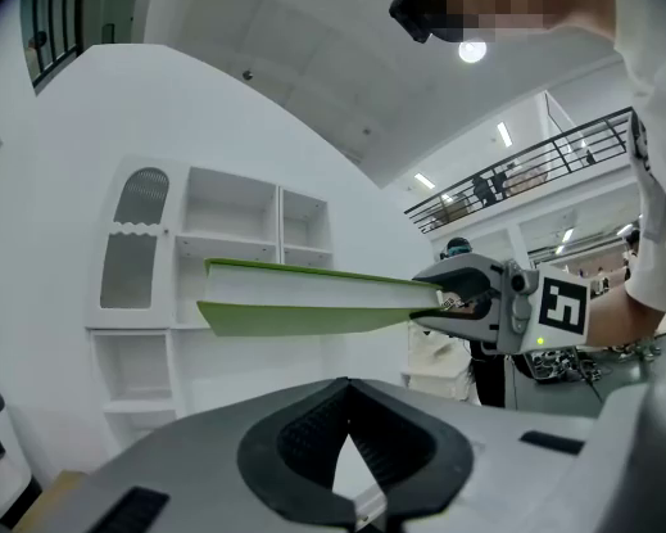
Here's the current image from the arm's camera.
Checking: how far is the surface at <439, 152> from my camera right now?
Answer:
Approximately 4.035 meters.
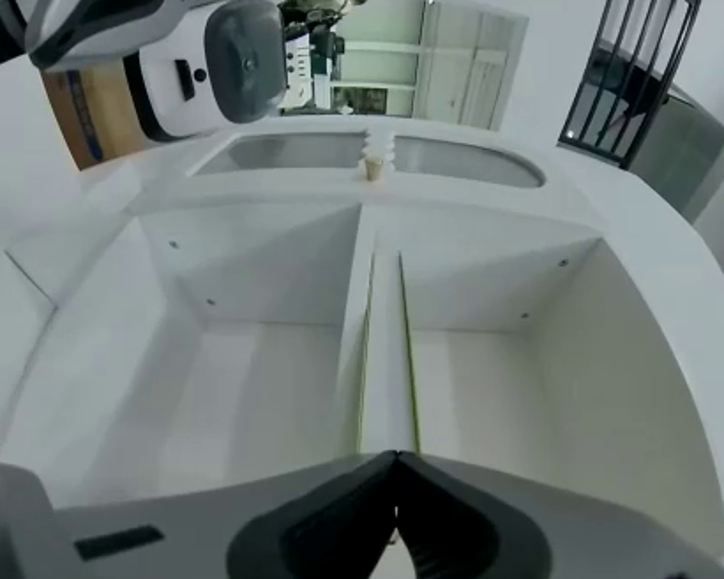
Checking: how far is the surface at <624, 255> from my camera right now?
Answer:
Approximately 0.249 meters.
